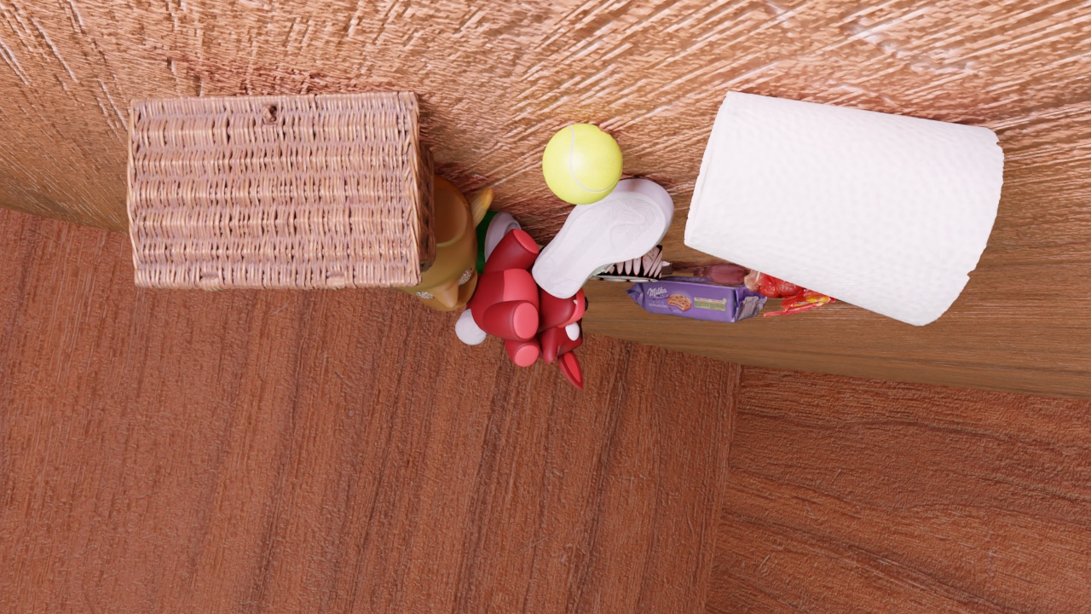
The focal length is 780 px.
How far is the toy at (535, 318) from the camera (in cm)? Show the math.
Edges: (521, 229), (521, 366)
Real span ~ 17.9 cm
Apparent span = 366 - 229 = 137 px
Depth = focal length * real span / apparent span = 780 * 17.9 / 137 = 101.9 cm
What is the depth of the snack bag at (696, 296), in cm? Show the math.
Edges: (628, 289), (763, 307)
Real span ~ 21.4 cm
Apparent span = sqrt((763 - 628)**2 + (307 - 289)**2) = 136 px
Depth = focal length * real span / apparent span = 780 * 21.4 / 136 = 122.7 cm
